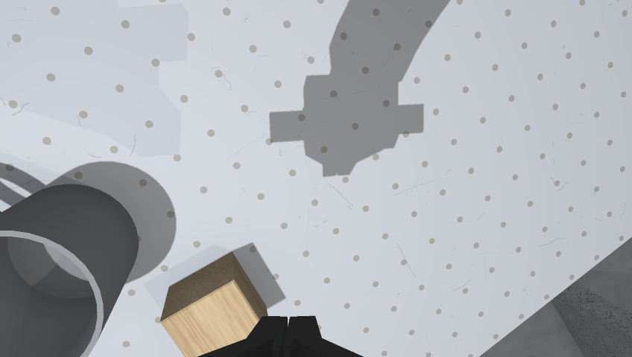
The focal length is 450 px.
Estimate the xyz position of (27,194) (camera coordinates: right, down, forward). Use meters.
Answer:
(-0.197, 0.011, 0.306)

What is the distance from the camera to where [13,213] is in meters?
0.24

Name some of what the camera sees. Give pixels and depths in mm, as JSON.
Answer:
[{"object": "block", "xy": [212, 308], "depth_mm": 292}, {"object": "mug", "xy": [50, 281], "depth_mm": 316}]

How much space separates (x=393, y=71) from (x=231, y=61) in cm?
12.1

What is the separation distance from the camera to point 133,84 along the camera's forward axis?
305 mm

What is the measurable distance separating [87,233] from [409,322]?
268 mm

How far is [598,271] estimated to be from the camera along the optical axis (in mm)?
1352

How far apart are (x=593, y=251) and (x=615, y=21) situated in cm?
20.2

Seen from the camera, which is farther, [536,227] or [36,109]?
[536,227]

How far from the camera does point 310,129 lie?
33.6 cm

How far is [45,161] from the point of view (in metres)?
0.30

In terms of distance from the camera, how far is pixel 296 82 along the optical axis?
1.074ft

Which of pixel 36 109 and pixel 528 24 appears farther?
pixel 528 24

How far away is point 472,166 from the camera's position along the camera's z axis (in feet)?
1.22

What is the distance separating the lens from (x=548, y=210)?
0.40m

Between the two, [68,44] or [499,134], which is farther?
[499,134]

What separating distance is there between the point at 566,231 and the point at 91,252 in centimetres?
38.3

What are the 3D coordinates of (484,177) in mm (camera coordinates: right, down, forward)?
(141, -1, 375)
